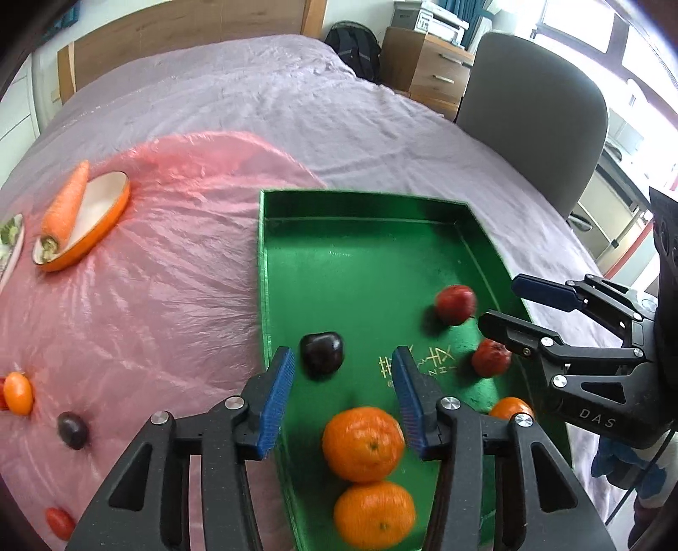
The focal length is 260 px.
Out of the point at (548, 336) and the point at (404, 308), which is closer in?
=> The point at (548, 336) is in front.
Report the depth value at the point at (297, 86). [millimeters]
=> About 549 mm.
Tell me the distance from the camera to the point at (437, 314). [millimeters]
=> The depth is 202 mm.
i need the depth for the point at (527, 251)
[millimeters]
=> 271 mm.
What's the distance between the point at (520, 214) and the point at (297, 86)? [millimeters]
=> About 628 mm.
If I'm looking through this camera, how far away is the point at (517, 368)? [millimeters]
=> Estimated at 189 mm.
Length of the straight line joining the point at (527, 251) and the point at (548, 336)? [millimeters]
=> I'd say 223 mm.
